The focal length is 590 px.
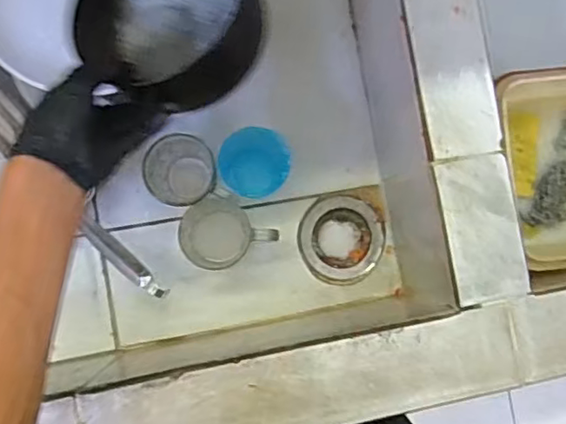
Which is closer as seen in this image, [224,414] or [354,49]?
[224,414]

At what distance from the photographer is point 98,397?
1.765 ft

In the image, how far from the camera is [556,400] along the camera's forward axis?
5.019ft

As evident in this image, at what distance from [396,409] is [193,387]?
187mm

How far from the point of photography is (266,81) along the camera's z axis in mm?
744

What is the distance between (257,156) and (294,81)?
6.45 inches

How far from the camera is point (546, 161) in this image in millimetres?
744

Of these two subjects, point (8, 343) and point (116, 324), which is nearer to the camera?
point (8, 343)

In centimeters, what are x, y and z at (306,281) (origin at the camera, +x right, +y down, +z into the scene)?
(3.2, 9.0, 76.1)

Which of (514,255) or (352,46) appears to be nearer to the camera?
(514,255)

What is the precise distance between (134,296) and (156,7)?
0.358 meters

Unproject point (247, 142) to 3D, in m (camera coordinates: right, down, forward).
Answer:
(-0.037, -0.076, 0.649)

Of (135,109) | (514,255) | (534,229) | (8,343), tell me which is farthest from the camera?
(534,229)

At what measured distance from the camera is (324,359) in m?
0.546

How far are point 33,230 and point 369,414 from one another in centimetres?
32.8

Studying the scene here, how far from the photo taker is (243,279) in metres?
0.755

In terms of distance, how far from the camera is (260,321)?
749 millimetres

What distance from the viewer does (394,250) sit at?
772 mm

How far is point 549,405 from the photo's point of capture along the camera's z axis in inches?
60.55

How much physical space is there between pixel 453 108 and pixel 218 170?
0.841ft

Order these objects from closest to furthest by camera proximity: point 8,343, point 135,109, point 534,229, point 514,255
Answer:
point 8,343 < point 135,109 < point 514,255 < point 534,229

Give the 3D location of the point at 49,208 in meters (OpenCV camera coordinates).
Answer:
(-0.160, -0.003, 0.422)

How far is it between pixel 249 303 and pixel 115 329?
6.54 inches
